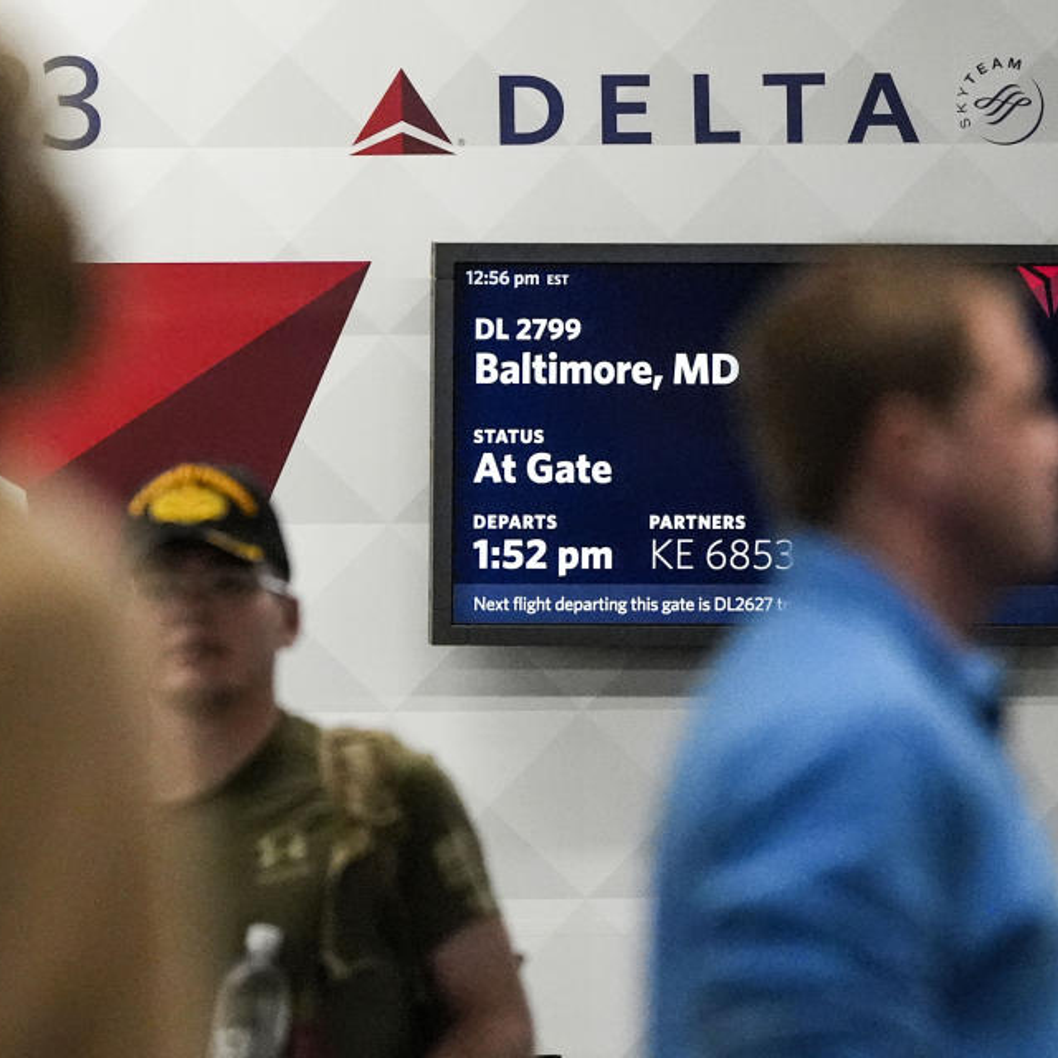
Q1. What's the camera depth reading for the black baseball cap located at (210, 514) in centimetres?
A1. 319 cm.

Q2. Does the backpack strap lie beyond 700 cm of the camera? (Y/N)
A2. N.

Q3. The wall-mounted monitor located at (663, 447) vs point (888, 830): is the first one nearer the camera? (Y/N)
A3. N.

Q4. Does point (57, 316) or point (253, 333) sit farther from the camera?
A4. Point (253, 333).

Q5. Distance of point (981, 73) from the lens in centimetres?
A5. 424 cm.

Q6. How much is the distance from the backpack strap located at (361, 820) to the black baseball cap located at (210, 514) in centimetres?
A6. 43 cm.

